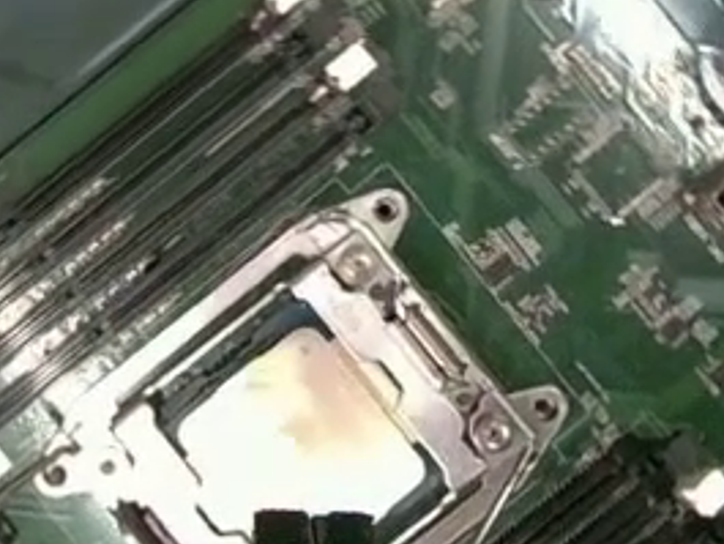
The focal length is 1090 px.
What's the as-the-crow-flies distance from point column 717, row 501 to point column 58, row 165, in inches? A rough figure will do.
About 6 inches.

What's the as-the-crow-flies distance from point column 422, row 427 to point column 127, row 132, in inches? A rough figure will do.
About 4 inches.

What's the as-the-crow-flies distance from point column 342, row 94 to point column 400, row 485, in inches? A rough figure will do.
About 3 inches.

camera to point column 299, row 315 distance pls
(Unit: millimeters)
About 238 millimeters.

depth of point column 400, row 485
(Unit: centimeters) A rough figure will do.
About 24 centimeters.

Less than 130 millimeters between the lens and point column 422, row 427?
No.

